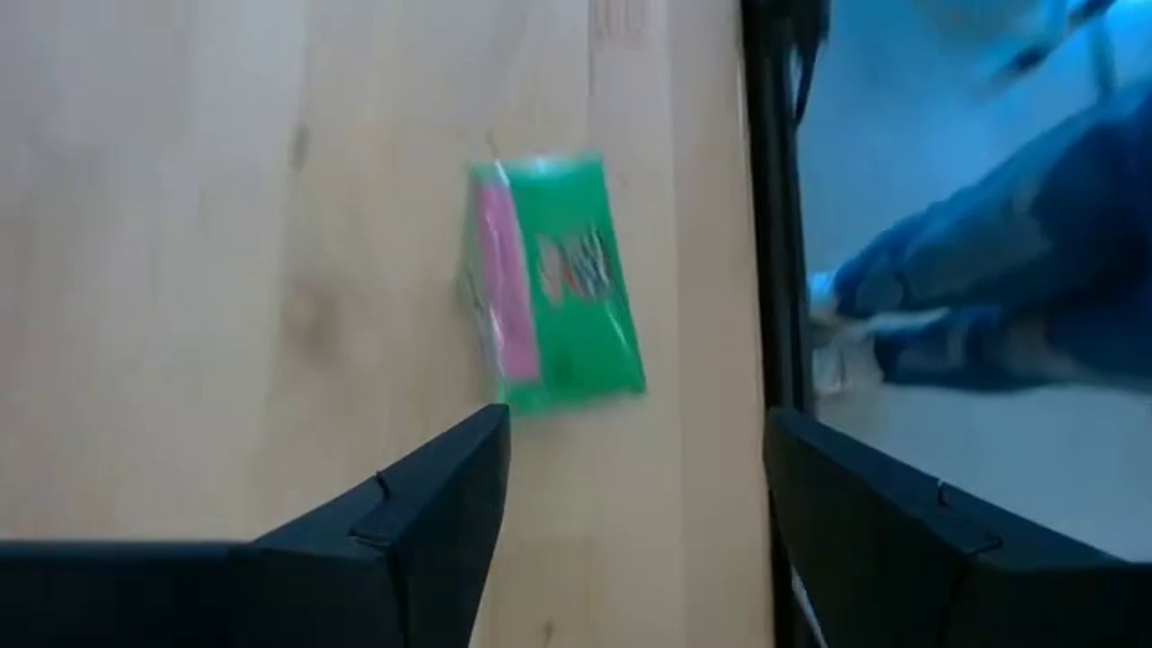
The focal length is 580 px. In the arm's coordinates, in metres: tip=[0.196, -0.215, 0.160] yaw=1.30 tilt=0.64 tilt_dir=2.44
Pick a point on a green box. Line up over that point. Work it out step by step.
Green box: at (553, 279)
Where the gripper would land: (494, 451)
Offset right in the image ≈ -0.006 m (as if seen from straight overhead; perspective puts the point's pixel right of the landing spot)
Offset up in the image ≈ 0.041 m
Image right, in the arm's axes = (cos(yaw), sin(yaw)) = (cos(1.30), sin(1.30)) = (0.267, 0.964)
Image up, in the arm's axes = (-sin(yaw), cos(yaw)) = (-0.964, 0.267)
Move = offset right × image right + offset up × image up = -0.006 × (0.267, 0.964) + 0.041 × (-0.964, 0.267) = (-0.041, 0.005) m
New position = tip + move = (0.196, -0.215) + (-0.041, 0.005) = (0.155, -0.210) m
Length of the move = √((-0.041)² + 0.005²) = 0.041 m
Lined up already (within 0.02 m)? 0.041 ≥ 0.02, so no
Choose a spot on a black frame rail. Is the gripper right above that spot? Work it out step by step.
Black frame rail: at (771, 215)
Where the gripper would land: (494, 451)
Offset right in the image ≈ 0.148 m
Offset up in the image ≈ 0.128 m
Image right, in the arm's axes = (cos(yaw), sin(yaw)) = (cos(1.30), sin(1.30)) = (0.267, 0.964)
Image up, in the arm's axes = (-sin(yaw), cos(yaw)) = (-0.964, 0.267)
Move = offset right × image right + offset up × image up = 0.148 × (0.267, 0.964) + 0.128 × (-0.964, 0.267) = (-0.084, 0.177) m
New position = tip + move = (0.196, -0.215) + (-0.084, 0.177) = (0.112, -0.038) m
Length of the move = √((-0.084)² + 0.177²) = 0.196 m
Lined up (within 0.02 m)? 0.196 ≥ 0.02, so no
